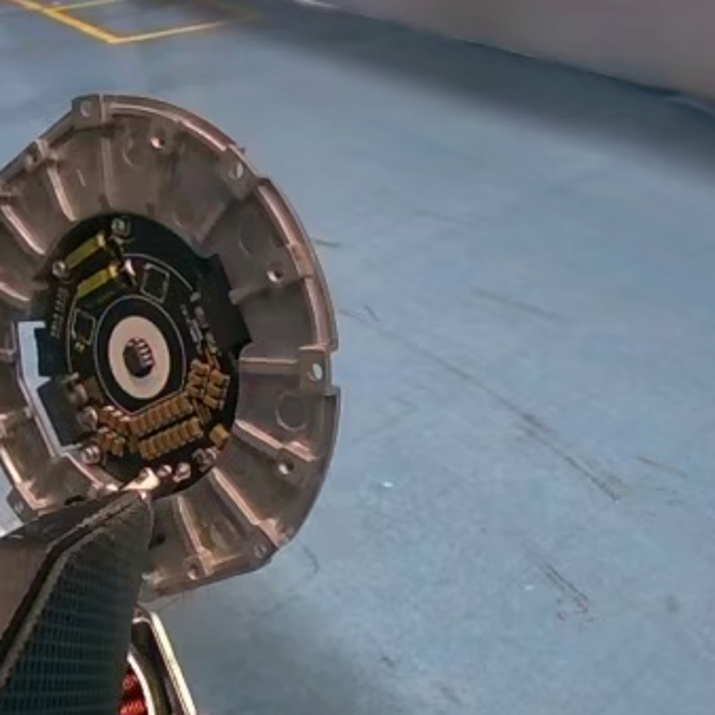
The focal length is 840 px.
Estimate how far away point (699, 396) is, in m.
0.285
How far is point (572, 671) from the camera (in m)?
0.196
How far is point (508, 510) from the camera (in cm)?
23.9
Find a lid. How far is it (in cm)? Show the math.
Location: (142, 276)
Edges: (69, 112), (224, 576)
Apparent size = √((224 - 69)² + (576 - 112)²) = 489 px
Actual size ≈ 9.0 cm
Depth = focal length × actual size / apparent size = 840 × 9.0 / 489 = 15.5 cm
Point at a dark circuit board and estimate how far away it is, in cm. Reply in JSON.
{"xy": [142, 337], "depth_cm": 16.4}
